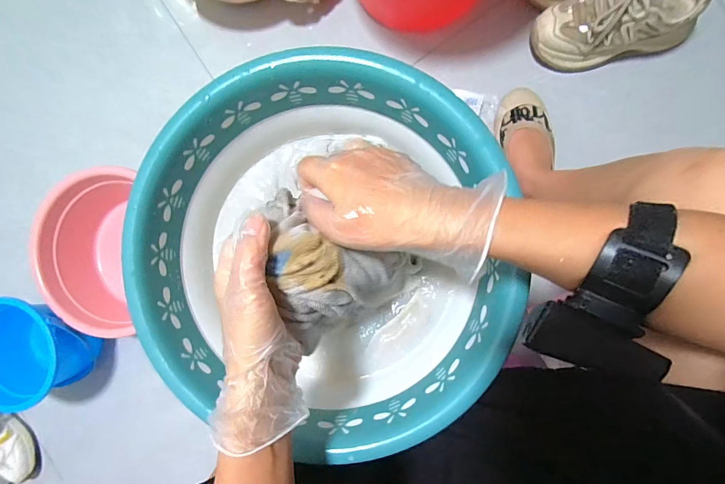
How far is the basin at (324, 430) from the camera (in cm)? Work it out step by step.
Endpoints: (324, 47), (324, 463)
Real span ~ 43.7 cm
Span in the image = 463 - 47 = 416 px
Focal length ~ 360 px
Distance from the camera = focal length * real span / span in the image = 360 * 43.7 / 416 = 37.8 cm
